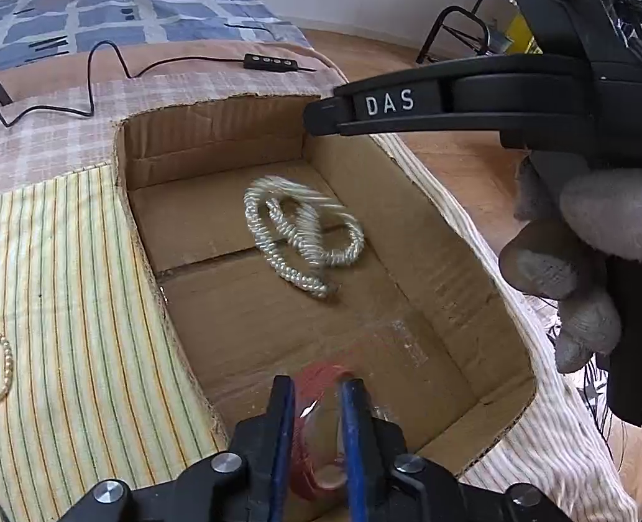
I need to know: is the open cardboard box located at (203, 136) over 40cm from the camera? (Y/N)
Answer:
N
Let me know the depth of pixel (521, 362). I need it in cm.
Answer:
around 19.5cm
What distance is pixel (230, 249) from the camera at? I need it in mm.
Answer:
around 243mm
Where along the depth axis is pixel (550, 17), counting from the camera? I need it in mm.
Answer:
around 70mm
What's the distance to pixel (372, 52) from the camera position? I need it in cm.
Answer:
around 158.7cm
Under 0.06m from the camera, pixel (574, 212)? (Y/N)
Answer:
N
